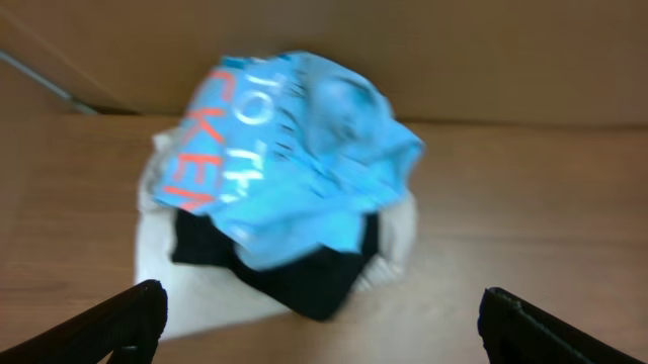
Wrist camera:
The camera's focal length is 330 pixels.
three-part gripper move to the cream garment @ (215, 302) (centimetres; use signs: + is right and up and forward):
-11.5, -19.2, 18.2
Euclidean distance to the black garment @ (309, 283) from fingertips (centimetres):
23.9
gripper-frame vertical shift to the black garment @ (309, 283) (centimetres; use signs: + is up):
-16.0
